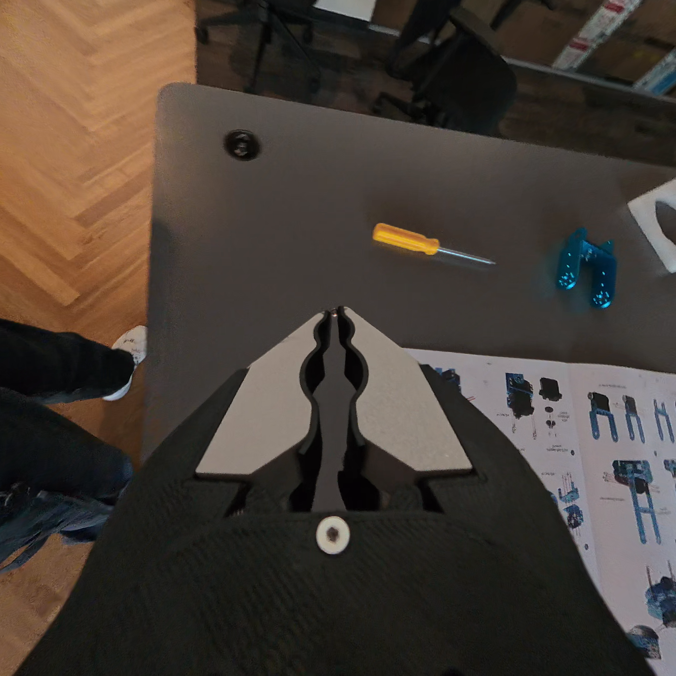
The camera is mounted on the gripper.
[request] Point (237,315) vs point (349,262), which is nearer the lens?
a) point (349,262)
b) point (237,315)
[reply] b) point (237,315)
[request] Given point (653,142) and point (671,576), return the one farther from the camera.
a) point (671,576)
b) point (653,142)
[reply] b) point (653,142)
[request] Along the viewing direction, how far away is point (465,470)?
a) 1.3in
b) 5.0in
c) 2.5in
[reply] c) 2.5in
